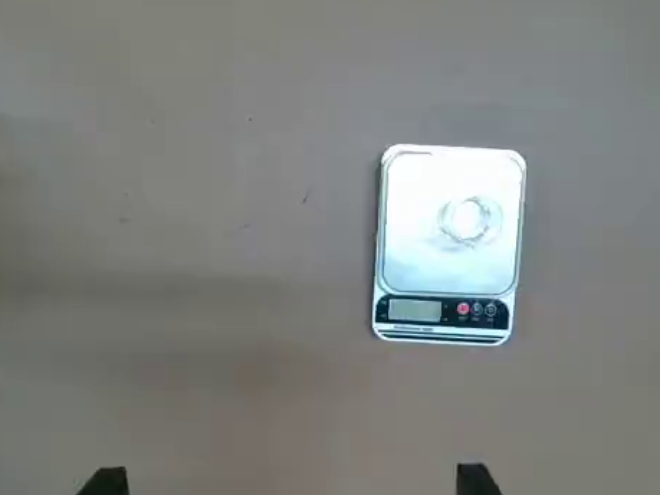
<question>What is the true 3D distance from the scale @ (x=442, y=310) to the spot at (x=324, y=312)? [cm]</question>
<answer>12.6 centimeters.</answer>
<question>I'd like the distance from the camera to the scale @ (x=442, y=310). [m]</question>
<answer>0.580 meters.</answer>
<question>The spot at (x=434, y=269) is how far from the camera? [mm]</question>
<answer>571 millimeters.</answer>
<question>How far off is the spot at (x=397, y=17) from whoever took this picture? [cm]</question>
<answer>57.8 centimeters.</answer>
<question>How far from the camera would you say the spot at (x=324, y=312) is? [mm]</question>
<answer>603 millimeters.</answer>
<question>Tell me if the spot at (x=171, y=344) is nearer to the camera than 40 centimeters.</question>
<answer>No.</answer>
